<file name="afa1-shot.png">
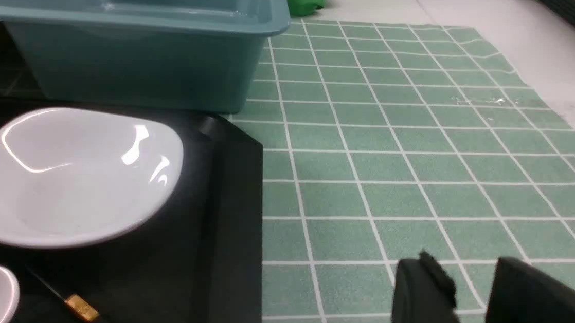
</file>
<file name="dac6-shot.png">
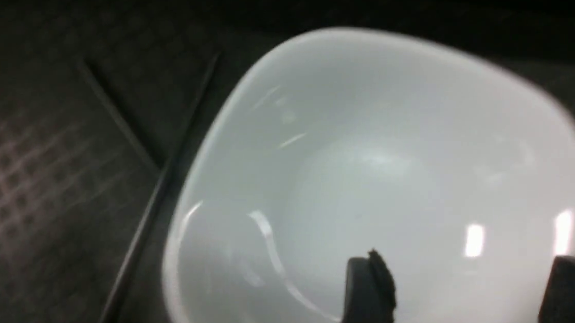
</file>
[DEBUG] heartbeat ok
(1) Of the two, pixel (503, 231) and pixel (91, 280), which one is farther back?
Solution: Pixel (91, 280).
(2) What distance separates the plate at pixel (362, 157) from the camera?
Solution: 179 mm.
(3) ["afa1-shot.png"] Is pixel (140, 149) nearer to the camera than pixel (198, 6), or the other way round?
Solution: Pixel (140, 149).
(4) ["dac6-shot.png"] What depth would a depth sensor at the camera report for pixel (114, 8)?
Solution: 220 mm.
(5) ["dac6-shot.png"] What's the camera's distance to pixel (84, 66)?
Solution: 219 mm.
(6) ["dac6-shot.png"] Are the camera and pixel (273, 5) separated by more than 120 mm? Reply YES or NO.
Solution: YES.
